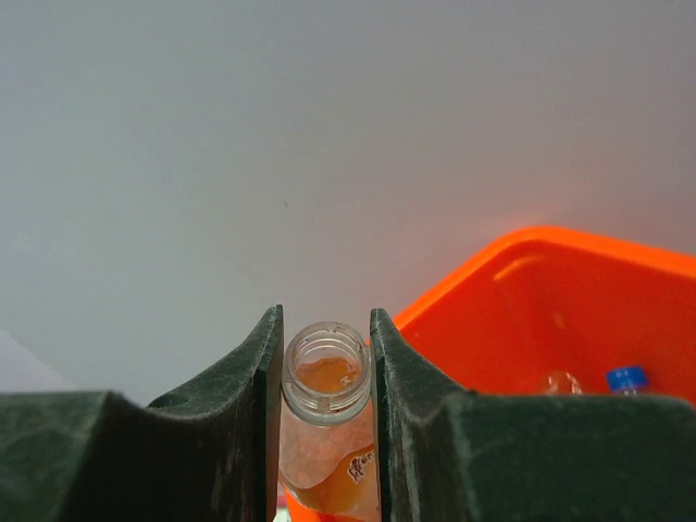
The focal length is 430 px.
(1) how far the surface at x=495, y=104 from the surface at x=474, y=63
Measure in cm.
Solution: 3.6
(2) How far does the orange bin at pixel x=566, y=305 lie from the point of view of this shot (cm)?
Solution: 39.1
(3) Of the surface at x=104, y=280 and the surface at x=51, y=139, which has the smaller depth?
Solution: surface at x=51, y=139
(4) Checking: how far is the surface at x=671, y=153 from my camera right now (cm)?
Solution: 32.9
(5) Is the surface at x=495, y=104 less than 20cm away from where the picture was taken? Return a boolean.
Solution: false
(6) Estimate the distance that separates the surface at x=671, y=153 and the orange bin at pixel x=566, y=305. Measure in cm.
Solution: 14.8
(7) what depth is the surface at x=418, y=285 at
Measure in cm.
Solution: 45.5
(8) Which one is deeper in the image, the surface at x=209, y=302 or the surface at x=474, y=63?
Solution: surface at x=209, y=302
